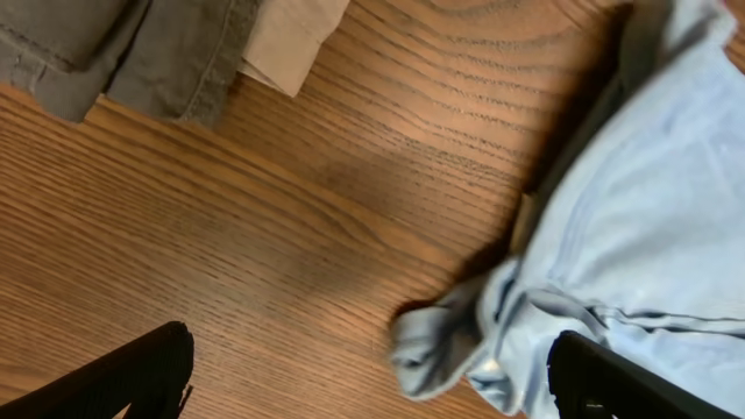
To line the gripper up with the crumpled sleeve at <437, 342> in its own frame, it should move 3.6 cm to the right and 8.6 cm down.
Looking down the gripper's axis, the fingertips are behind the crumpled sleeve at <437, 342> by 8.6 cm.
